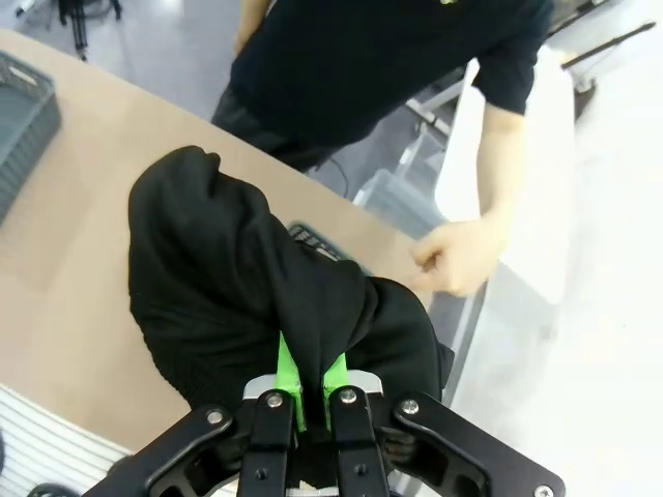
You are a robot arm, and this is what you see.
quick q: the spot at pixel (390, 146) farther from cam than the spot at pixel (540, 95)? Yes
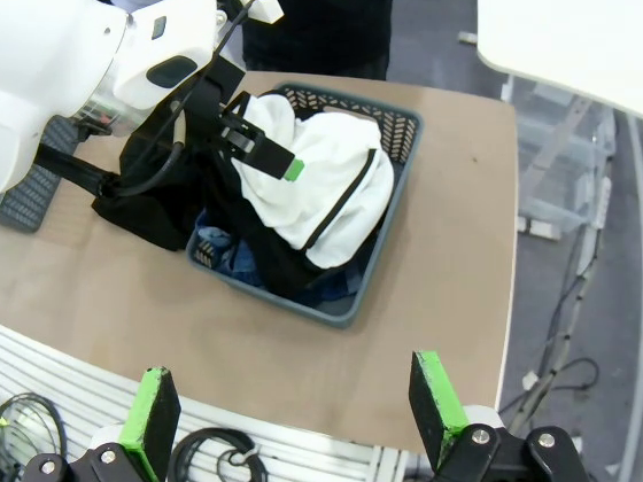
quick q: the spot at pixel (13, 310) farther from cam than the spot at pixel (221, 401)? Yes
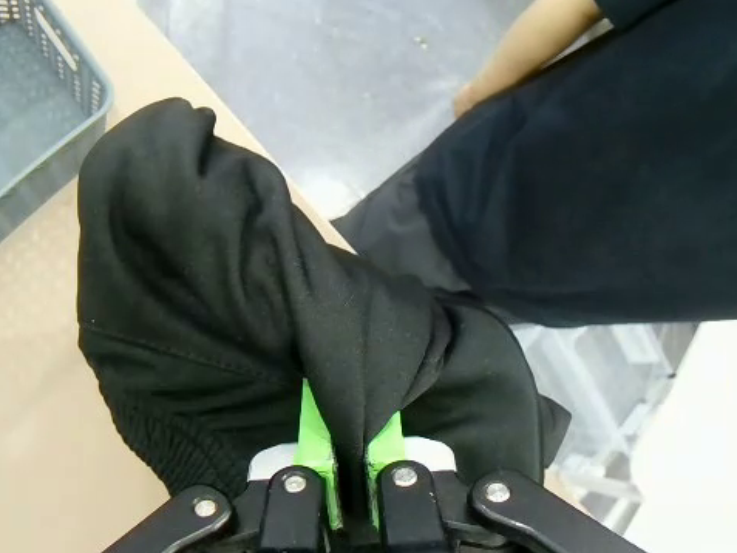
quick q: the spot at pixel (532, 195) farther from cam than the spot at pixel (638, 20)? Yes
